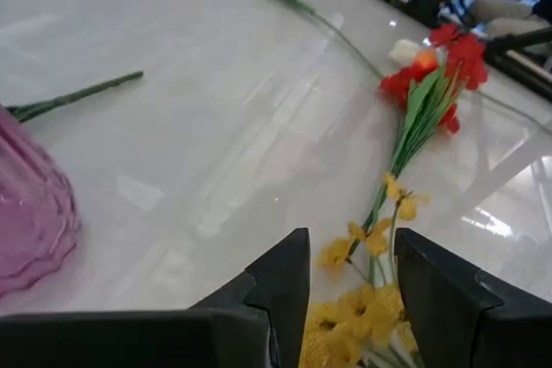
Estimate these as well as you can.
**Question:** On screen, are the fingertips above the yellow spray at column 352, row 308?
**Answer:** yes

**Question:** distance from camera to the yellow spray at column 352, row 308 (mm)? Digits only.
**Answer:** 214

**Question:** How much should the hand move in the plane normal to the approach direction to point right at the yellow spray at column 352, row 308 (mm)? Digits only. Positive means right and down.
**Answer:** [9, 91]

